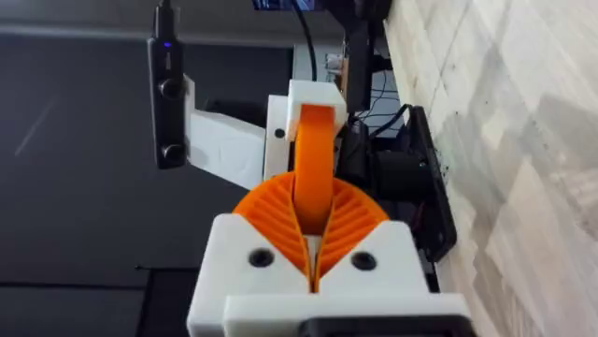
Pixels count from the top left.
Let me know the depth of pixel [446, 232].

It's 35.3 cm away.

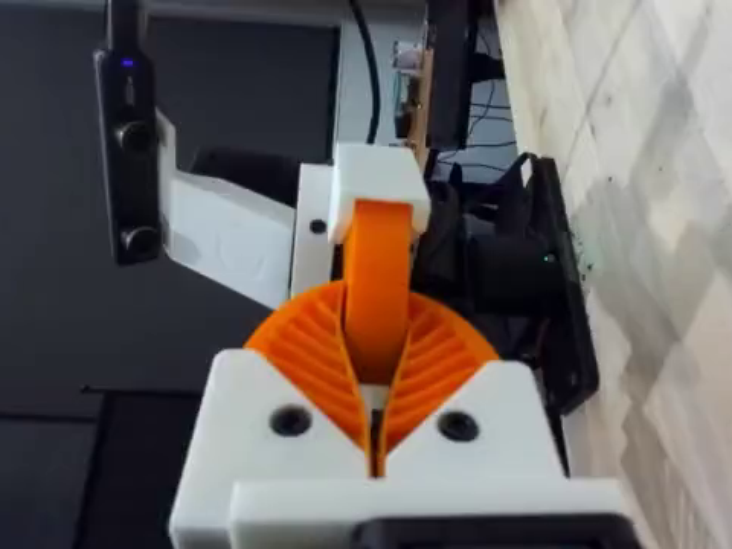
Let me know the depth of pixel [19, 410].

It's 206.7 cm away.

